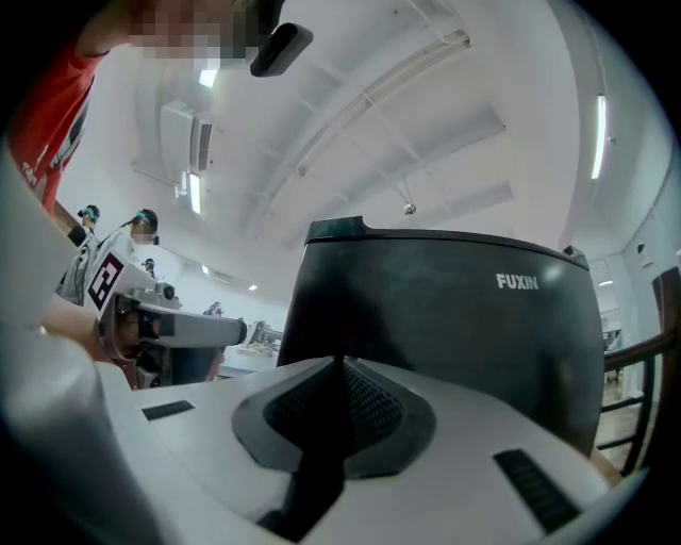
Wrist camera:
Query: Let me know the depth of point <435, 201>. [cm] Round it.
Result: Roughly 275 cm.
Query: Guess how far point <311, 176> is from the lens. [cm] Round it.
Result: I'd estimate 258 cm.
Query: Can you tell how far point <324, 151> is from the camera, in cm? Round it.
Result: That's 201 cm.
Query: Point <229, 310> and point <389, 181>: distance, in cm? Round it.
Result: Straight line: 623 cm.
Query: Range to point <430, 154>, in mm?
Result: It's 1873 mm away.
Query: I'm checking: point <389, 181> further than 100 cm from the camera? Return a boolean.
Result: True
